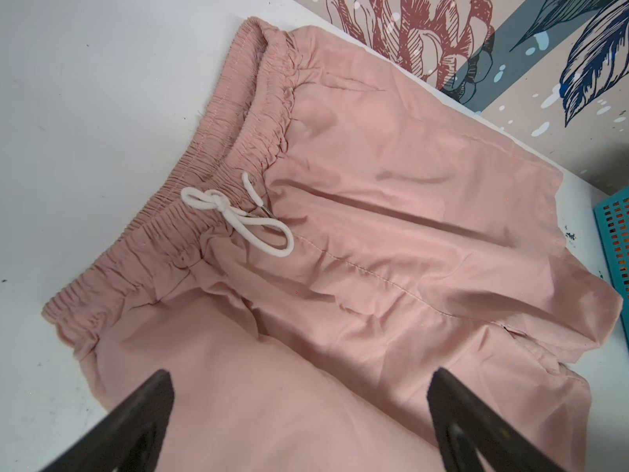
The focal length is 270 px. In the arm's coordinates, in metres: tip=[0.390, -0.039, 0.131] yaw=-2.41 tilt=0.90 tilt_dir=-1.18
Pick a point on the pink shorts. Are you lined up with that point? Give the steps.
Pink shorts: at (431, 272)
Spot straight below the gripper: (239, 362)
Offset right in the image ≈ 0.187 m
Offset up in the image ≈ 0.070 m
Image right, in the arm's axes = (cos(yaw), sin(yaw)) = (cos(-2.41), sin(-2.41)) = (-0.744, -0.668)
Image up, in the arm's axes = (-sin(yaw), cos(yaw)) = (0.668, -0.744)
Move = offset right * image right + offset up * image up = 0.187 * (-0.744, -0.668) + 0.070 * (0.668, -0.744) = (-0.092, -0.177) m
Target = tip + move = (0.390, -0.039) + (-0.092, -0.177) = (0.298, -0.216) m
Length of the move = sqrt((-0.092)^2 + (-0.177)^2) = 0.199 m
Lined up (within 0.02 m)? 0.199 >= 0.02, so no
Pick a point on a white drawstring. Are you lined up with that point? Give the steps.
White drawstring: at (203, 200)
Spot straight below the gripper: (239, 362)
Offset right in the image ≈ -0.035 m
Offset up in the image ≈ 0.106 m
Image right, in the arm's axes = (cos(yaw), sin(yaw)) = (cos(-2.41), sin(-2.41)) = (-0.744, -0.668)
Image up, in the arm's axes = (-sin(yaw), cos(yaw)) = (0.668, -0.744)
Move = offset right * image right + offset up * image up = -0.035 * (-0.744, -0.668) + 0.106 * (0.668, -0.744) = (0.097, -0.055) m
Target = tip + move = (0.390, -0.039) + (0.097, -0.055) = (0.487, -0.094) m
Length of the move = sqrt(0.097^2 + (-0.055)^2) = 0.112 m
Lined up (within 0.02 m)? 0.112 >= 0.02, so no
